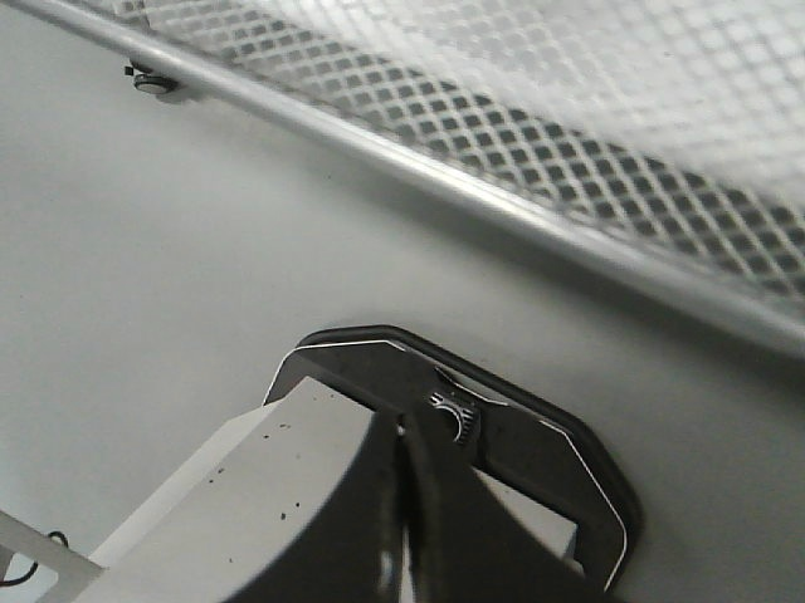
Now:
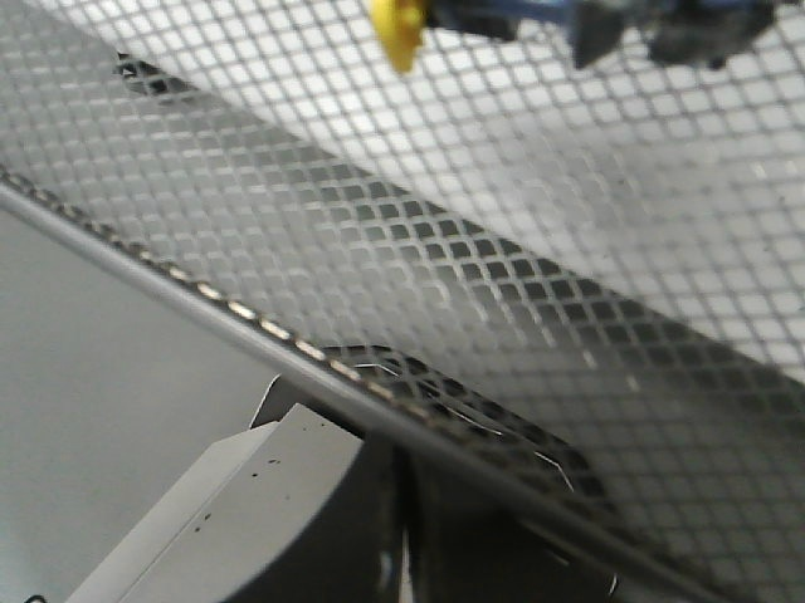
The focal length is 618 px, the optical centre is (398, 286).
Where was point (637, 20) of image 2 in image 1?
out of view
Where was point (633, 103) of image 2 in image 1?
out of view
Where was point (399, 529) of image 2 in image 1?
on the gripper
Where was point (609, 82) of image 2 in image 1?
out of view
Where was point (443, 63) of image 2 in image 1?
out of view
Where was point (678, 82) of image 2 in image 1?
out of view
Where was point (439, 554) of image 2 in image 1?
on the gripper
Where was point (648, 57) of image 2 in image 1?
out of view
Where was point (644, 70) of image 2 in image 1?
out of view
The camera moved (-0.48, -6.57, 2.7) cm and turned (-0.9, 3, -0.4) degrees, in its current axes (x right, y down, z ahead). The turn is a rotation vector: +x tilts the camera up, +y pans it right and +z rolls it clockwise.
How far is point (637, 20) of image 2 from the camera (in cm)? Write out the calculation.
In image 1: out of view, so can't triangulate
Estimated depth ≈ 13.3 cm
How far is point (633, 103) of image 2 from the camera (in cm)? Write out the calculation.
In image 1: out of view, so can't triangulate
Estimated depth ≈ 17.7 cm
